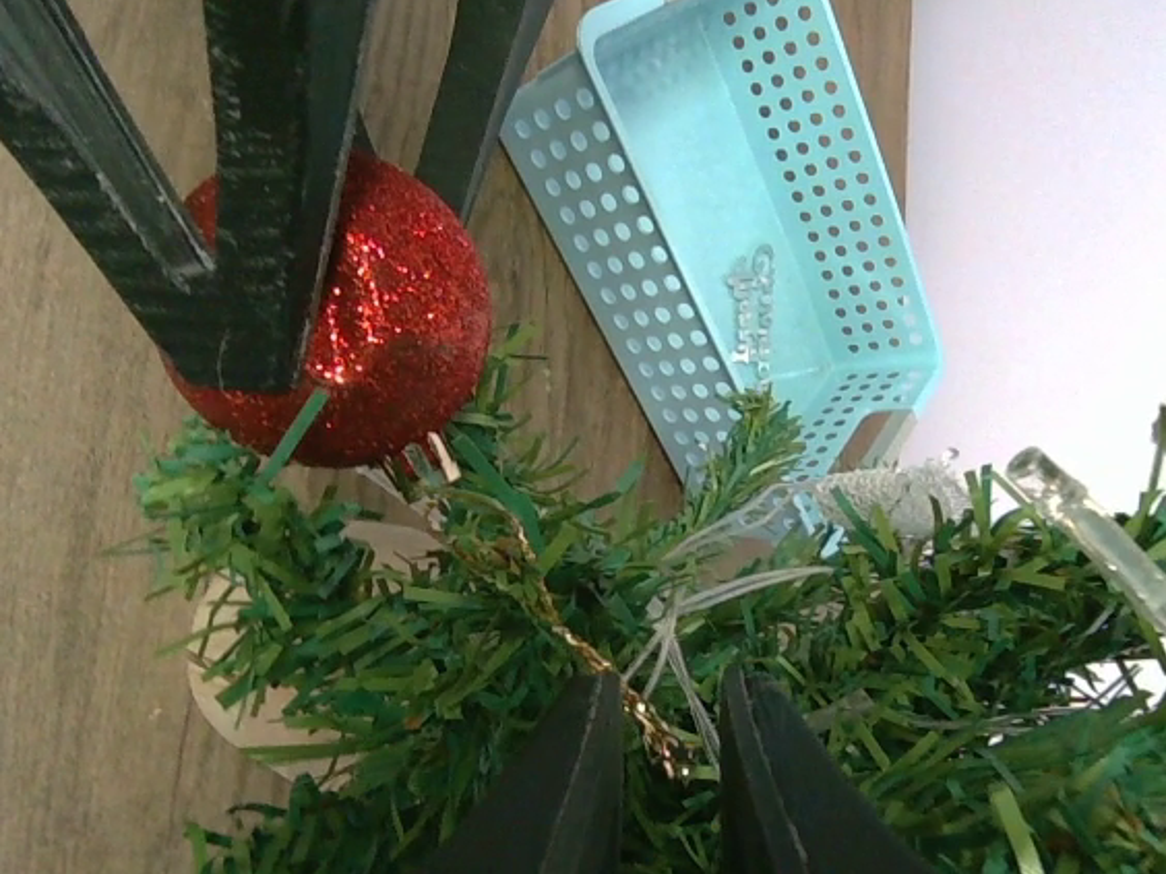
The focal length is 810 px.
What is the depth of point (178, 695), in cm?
28.5
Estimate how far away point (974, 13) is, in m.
0.719
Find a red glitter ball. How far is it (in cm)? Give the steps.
Position in the image: (397, 350)
Edge pixels: (259, 449), (459, 221)
Apparent span = √((459 - 259)² + (449 - 221)²) = 303 px
Actual span ≈ 4.5 cm
Depth = focal length × actual span / apparent span = 810 × 4.5 / 303 = 12.0 cm
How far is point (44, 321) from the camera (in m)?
0.260
